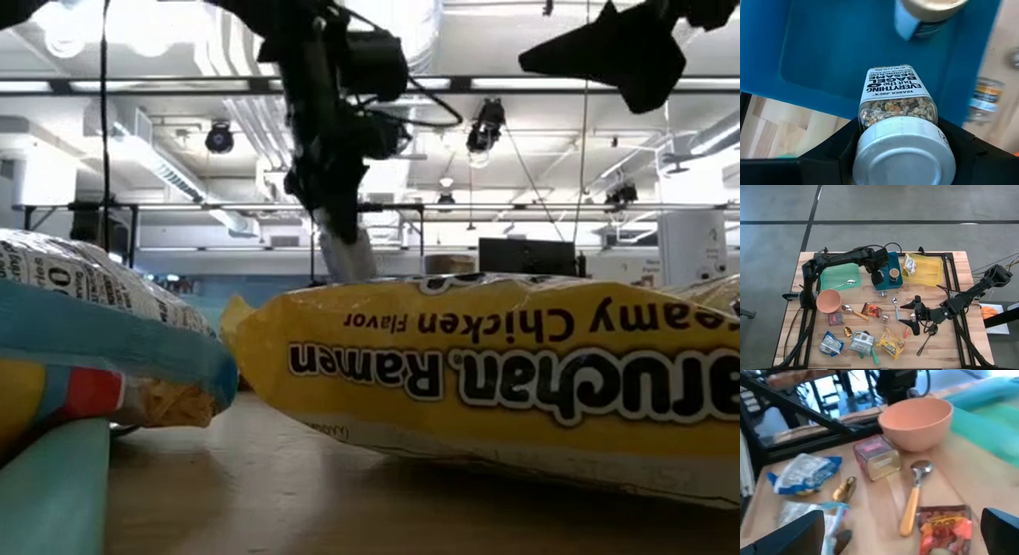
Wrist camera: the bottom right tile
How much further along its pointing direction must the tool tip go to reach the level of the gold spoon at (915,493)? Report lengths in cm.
28.9 cm.
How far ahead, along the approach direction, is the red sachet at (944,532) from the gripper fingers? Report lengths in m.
0.187 m.
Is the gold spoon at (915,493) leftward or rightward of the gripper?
Right.
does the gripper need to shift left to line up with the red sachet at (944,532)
No.
